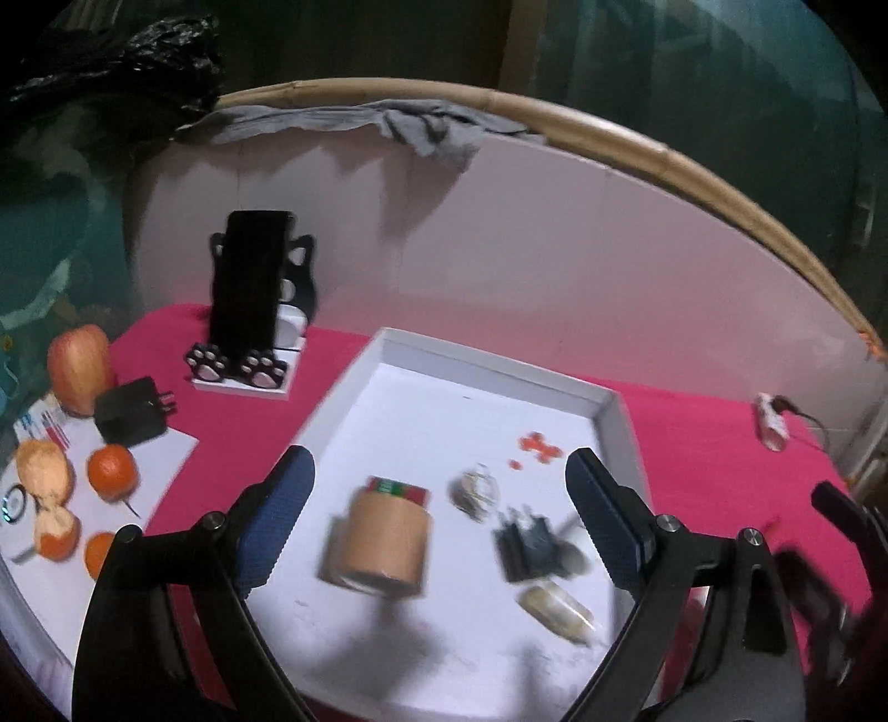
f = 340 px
Verify: width of the round keychain at pixel 477,489 > 8 centimetres?
(1) No
(2) Yes
Answer: 1
Depth of the cat-shaped stand at pixel 301,286 from the viewer?
(1) 20.2 centimetres
(2) 12.5 centimetres
(3) 32.6 centimetres
Answer: 3
dist the small yellow dropper bottle at pixel 558,608 to the black charger at pixel 524,547?
(1) 2.0 centimetres
(2) 3.1 centimetres
(3) 8.0 centimetres
(4) 5.0 centimetres
Answer: 4
Could you figure out which of the round keychain at pixel 477,489 and the brown tape roll at pixel 386,542 is farther away?
(1) the brown tape roll
(2) the round keychain
Answer: 2
